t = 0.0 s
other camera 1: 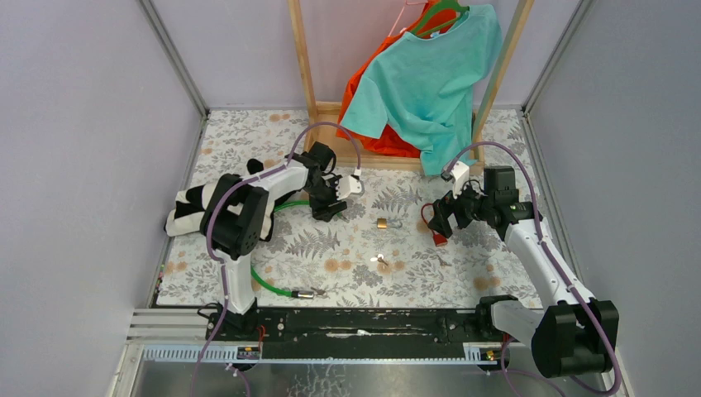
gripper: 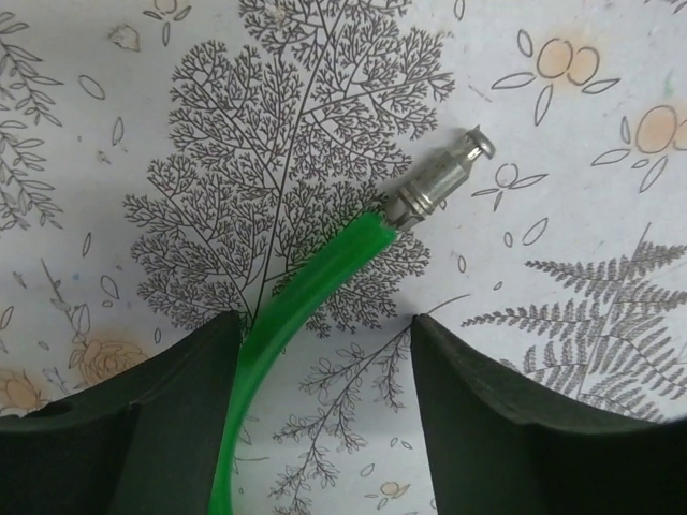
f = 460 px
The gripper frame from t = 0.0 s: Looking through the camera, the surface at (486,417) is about 76 mm away.
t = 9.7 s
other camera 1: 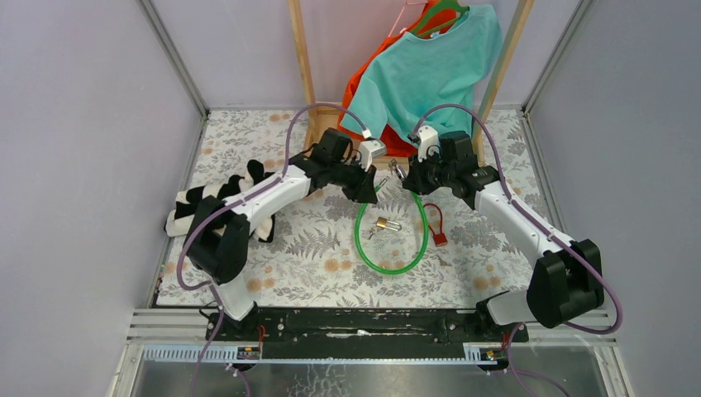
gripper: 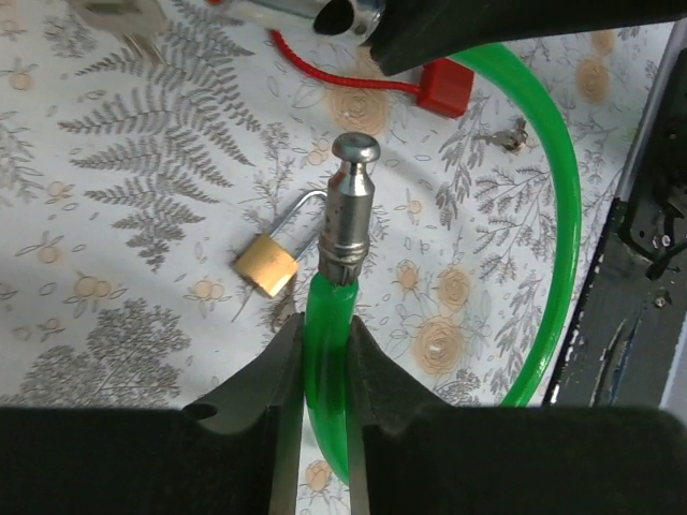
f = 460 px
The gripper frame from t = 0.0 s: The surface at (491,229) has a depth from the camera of 139 mm.
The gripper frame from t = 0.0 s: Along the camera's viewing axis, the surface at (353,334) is 153 mm out.
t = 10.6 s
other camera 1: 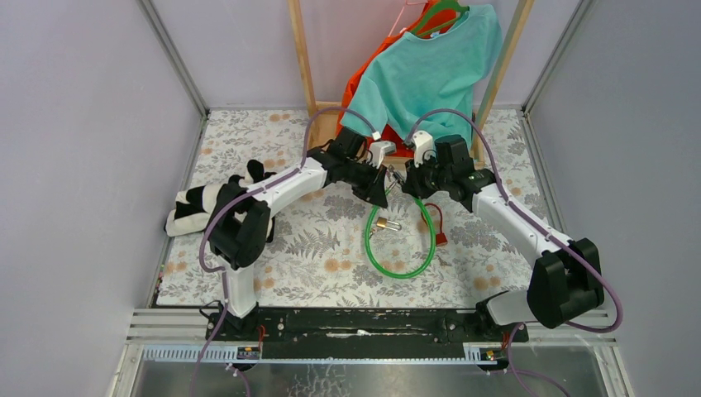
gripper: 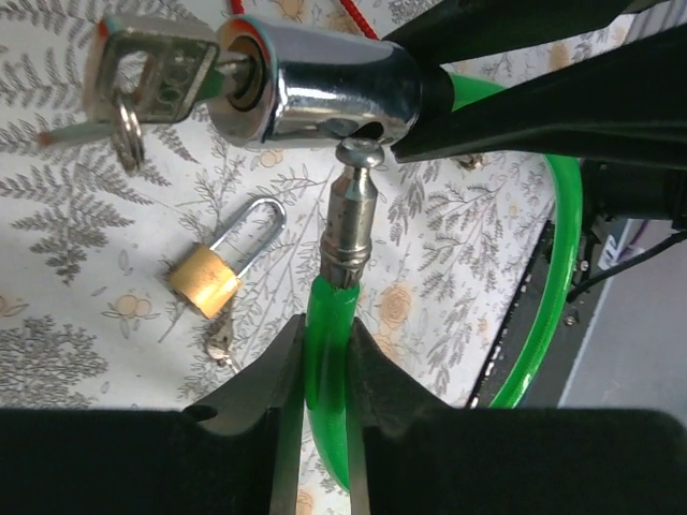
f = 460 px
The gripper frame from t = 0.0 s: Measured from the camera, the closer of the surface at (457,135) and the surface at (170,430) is the surface at (170,430).
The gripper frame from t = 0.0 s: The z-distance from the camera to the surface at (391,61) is 118 mm.
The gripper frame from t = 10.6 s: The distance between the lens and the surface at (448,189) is 334 mm.
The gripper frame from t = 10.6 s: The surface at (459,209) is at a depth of 343 mm.
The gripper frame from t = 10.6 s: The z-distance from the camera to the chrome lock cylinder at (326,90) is 80 mm.
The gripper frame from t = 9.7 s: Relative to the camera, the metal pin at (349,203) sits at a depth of 92 mm.
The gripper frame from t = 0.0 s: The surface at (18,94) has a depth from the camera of 118 mm.
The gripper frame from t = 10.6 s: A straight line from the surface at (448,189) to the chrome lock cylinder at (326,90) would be 266 mm long.
